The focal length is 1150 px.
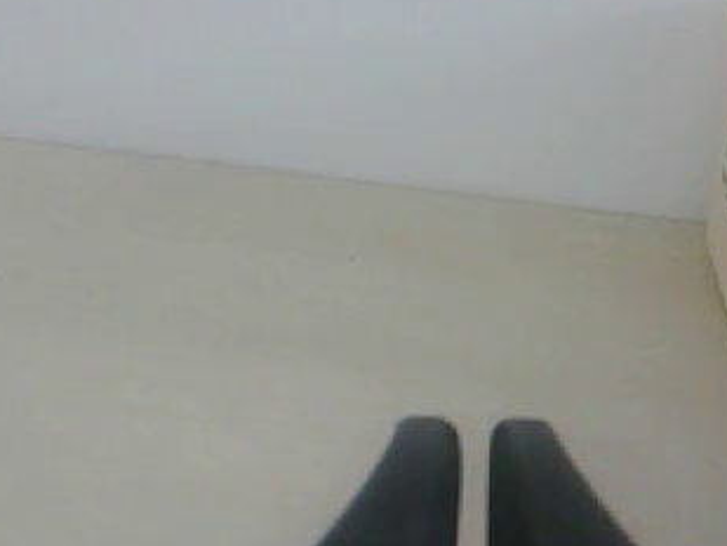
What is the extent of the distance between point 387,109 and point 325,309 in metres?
0.148

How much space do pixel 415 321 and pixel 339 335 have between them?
0.120 feet

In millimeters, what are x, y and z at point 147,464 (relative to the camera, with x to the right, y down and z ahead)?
(-77, 69, 432)

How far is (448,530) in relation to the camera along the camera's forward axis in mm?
97

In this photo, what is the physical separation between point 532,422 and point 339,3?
0.866 ft

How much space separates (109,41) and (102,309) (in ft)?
0.598

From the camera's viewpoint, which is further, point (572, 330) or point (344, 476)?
point (572, 330)

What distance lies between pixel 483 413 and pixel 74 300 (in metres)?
0.191

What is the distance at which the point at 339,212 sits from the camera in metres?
0.625

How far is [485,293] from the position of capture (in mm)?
555

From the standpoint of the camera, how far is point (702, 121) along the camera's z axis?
606 mm

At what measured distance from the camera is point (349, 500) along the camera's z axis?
0.417 metres

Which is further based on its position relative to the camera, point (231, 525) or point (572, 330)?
point (572, 330)

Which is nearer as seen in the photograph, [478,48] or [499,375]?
[499,375]

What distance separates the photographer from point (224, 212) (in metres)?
0.617

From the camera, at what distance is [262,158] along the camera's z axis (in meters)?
0.662

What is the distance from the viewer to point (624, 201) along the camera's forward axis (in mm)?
639

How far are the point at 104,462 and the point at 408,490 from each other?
351 mm

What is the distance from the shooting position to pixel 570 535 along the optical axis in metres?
0.087

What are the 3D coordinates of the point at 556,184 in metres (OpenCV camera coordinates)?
(0.108, -0.049, 0.641)

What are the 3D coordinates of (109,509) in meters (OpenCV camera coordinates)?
(-0.085, 0.080, 0.410)
